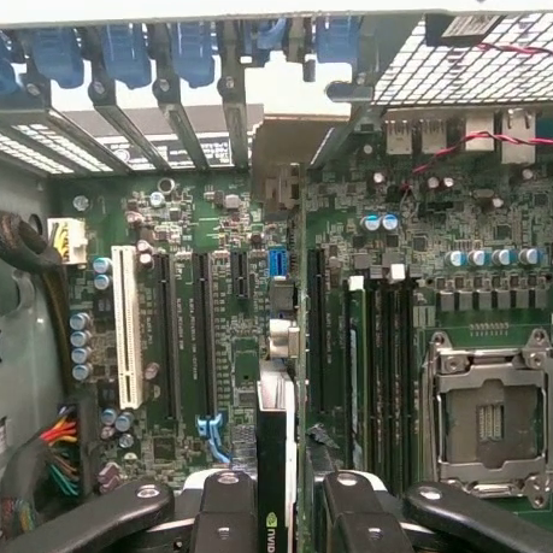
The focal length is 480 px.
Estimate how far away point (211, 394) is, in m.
0.261
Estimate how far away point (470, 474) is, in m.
0.261
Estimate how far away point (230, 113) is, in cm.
16.4
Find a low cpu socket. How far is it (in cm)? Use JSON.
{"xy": [494, 412], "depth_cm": 26.2}
